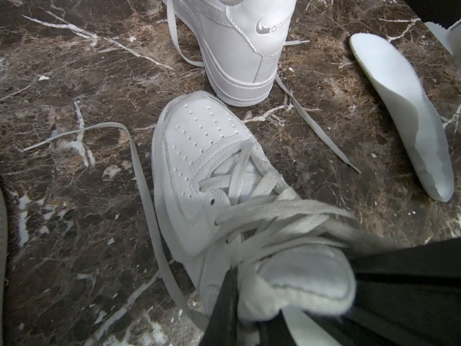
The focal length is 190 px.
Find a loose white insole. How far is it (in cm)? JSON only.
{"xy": [404, 114], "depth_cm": 24.9}
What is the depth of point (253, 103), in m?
0.229
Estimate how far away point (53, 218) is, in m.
0.163
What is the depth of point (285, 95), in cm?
26.0
